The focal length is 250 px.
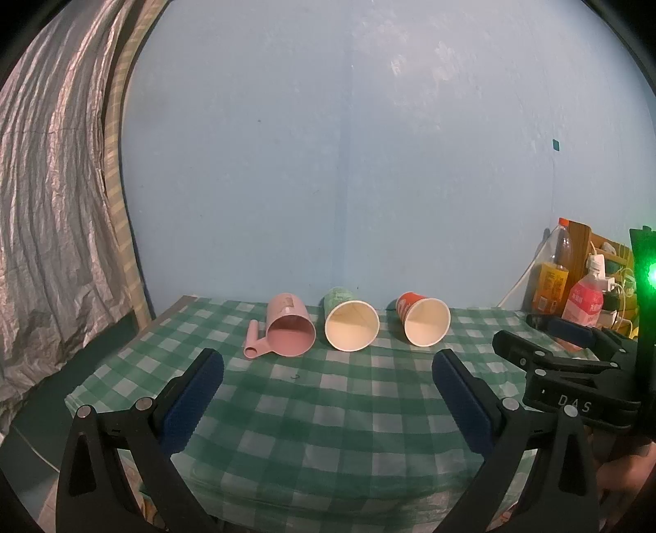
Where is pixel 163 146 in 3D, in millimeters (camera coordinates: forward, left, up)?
(437, 376, 297)

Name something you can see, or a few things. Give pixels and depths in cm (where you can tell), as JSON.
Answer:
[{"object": "green paper cup", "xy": [349, 324], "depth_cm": 42.2}, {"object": "pink mug", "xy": [289, 329], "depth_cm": 40.6}, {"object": "curtain", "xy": [49, 205]}, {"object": "red paper cup", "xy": [424, 325], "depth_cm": 42.9}, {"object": "green checked cloth", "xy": [328, 410], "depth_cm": 27.4}]

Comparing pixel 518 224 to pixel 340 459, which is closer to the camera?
pixel 340 459

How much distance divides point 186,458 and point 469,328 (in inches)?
21.30

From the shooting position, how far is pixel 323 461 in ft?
0.667

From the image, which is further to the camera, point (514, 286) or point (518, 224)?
point (514, 286)

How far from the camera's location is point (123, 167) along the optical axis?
448 millimetres

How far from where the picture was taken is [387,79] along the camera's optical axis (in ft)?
1.261

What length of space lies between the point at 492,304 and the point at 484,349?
212 millimetres

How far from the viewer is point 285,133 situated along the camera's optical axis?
1.427 ft

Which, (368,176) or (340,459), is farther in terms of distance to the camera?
(368,176)

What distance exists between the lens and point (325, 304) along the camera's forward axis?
46.3 centimetres

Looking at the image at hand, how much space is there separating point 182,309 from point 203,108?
443mm

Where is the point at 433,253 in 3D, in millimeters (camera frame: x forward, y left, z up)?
(508, -233, 48)

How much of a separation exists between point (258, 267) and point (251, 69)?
1.448 feet

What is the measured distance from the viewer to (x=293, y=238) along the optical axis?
0.506m

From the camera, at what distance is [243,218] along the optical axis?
49.4 centimetres

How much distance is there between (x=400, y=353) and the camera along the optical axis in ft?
1.287
